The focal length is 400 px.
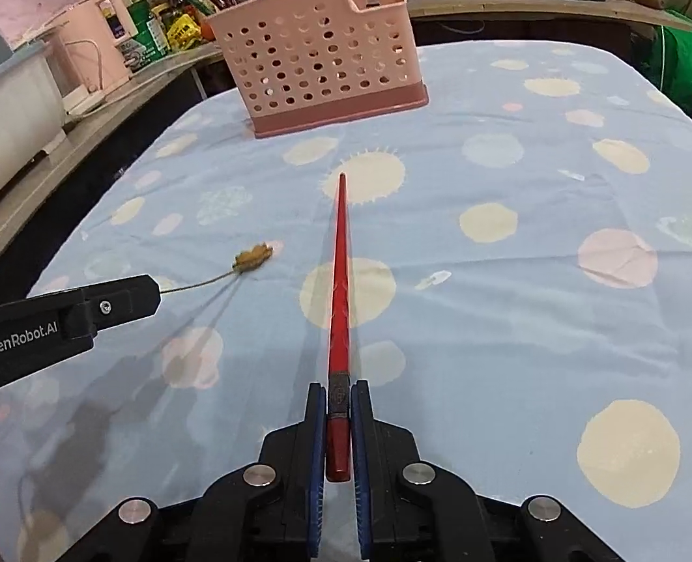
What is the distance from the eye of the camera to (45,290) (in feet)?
1.082

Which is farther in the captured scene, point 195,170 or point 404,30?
point 195,170

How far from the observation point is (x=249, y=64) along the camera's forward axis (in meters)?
0.350

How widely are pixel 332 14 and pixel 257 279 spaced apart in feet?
0.813

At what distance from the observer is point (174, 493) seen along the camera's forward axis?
159mm

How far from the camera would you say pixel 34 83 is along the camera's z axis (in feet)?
1.384

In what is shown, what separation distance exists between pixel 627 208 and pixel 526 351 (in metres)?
0.130

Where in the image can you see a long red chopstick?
[337, 277]

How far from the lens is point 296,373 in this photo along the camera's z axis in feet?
0.629

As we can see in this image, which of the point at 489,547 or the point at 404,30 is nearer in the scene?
the point at 489,547

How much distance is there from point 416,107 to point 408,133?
0.173 feet

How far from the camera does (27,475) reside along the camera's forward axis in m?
0.180

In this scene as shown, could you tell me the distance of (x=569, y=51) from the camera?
42.8 cm

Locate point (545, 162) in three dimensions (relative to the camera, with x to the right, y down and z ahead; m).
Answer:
(0.141, -0.085, 0.254)

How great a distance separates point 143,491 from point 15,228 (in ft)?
1.229

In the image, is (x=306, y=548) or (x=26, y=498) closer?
(x=306, y=548)

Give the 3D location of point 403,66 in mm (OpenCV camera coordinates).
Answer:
(55, -203, 342)

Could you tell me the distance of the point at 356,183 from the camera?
11.46 inches
